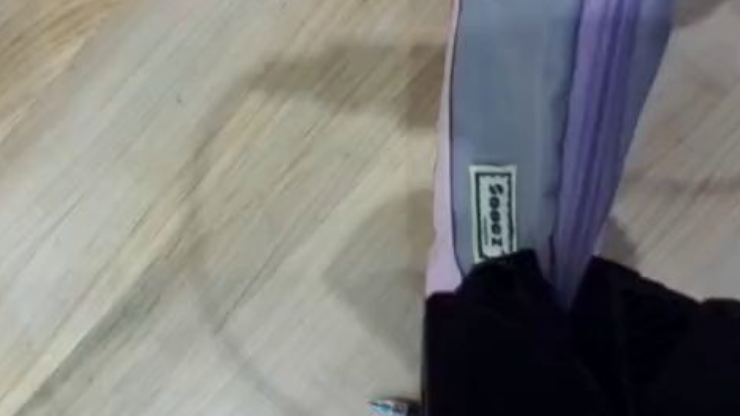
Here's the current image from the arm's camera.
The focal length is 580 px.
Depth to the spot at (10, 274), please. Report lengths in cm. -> 30.2 cm
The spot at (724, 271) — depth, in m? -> 0.258 m
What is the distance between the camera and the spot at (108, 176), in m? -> 0.290 m
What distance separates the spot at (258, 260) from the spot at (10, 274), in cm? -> 12.7 cm
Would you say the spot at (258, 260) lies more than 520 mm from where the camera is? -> no
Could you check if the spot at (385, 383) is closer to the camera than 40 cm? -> yes
